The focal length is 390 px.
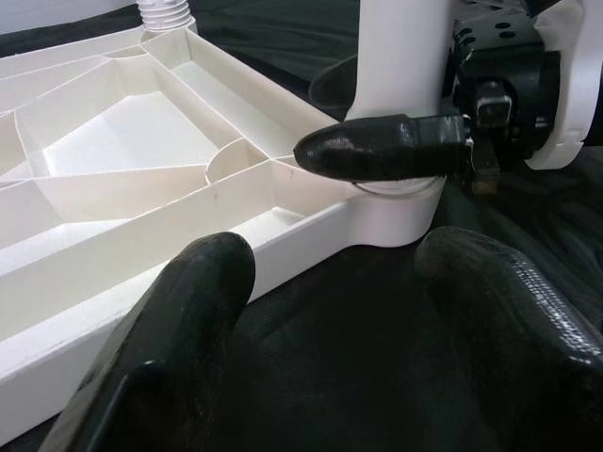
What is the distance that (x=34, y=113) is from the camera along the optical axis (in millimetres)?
270

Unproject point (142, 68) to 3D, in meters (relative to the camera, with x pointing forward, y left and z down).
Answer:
(0.326, 0.134, -0.135)

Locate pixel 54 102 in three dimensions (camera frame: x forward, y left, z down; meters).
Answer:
(0.280, 0.179, -0.092)

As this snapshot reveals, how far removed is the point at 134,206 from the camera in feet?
0.706

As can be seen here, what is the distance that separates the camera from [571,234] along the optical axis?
0.648ft

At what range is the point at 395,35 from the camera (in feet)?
0.480

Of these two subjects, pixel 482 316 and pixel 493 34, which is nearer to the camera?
pixel 482 316

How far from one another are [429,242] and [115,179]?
169mm

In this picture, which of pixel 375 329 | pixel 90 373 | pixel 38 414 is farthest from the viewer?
pixel 375 329

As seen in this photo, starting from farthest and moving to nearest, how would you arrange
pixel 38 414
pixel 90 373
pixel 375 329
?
pixel 375 329 > pixel 38 414 > pixel 90 373

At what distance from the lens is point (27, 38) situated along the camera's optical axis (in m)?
0.406

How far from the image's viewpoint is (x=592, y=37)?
0.410 ft

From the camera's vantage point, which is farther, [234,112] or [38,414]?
[234,112]

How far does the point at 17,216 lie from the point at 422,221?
0.212 metres

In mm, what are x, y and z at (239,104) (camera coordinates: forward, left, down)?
(313, 49, -100)

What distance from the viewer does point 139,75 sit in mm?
329

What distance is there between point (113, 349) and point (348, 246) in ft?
0.494

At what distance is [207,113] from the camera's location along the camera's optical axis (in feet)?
0.831

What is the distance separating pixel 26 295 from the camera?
16.4cm

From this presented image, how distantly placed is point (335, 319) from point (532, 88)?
11.9 cm

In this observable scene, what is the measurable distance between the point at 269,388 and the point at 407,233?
0.098 meters

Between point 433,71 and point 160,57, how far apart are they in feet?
0.980

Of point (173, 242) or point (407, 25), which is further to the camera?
point (173, 242)
